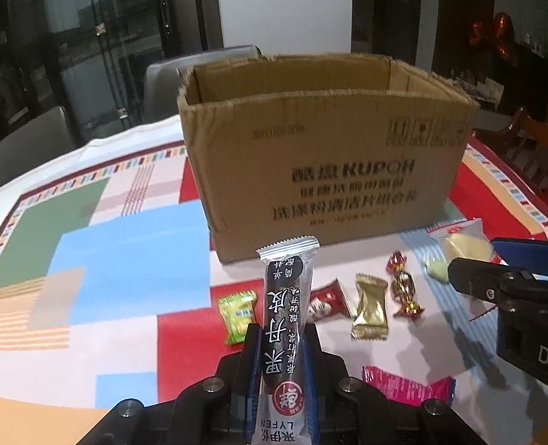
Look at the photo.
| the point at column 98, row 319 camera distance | 8.3 in |
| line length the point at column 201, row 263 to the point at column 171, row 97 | 27.4 in |
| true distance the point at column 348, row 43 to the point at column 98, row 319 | 55.5 in |
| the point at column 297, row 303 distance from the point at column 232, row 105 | 4.5 in |
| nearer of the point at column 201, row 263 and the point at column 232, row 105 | The point at column 232, row 105 |
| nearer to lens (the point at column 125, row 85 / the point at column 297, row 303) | The point at column 297, row 303 |
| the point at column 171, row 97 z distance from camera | 29.6 in |
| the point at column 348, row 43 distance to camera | 43.8 in |
